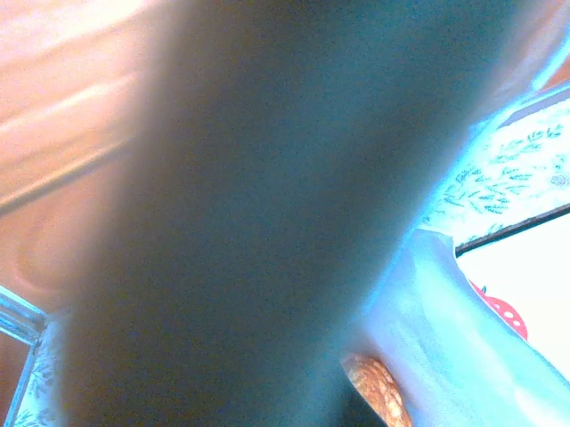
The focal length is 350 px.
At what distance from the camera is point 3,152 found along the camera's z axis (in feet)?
1.33

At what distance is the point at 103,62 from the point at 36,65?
0.07 m

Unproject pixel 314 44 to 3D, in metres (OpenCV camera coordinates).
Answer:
(0.020, -0.114, 0.233)

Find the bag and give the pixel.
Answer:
[445, 338]

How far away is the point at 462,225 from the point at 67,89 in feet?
1.54

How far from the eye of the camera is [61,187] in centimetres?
44.9

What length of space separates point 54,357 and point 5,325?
0.13 m

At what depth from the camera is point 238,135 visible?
246mm

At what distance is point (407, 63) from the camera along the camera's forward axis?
22.8cm

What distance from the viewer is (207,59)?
269 millimetres

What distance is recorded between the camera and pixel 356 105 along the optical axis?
0.739ft

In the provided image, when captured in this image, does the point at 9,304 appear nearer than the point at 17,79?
No

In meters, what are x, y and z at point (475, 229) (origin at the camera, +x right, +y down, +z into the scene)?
(0.211, 0.019, 0.384)

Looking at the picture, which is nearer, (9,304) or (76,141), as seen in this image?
(76,141)

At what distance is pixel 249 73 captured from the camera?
25.0 cm

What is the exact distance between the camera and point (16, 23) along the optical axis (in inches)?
13.19

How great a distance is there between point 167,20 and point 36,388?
0.49m

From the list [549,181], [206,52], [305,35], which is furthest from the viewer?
[549,181]
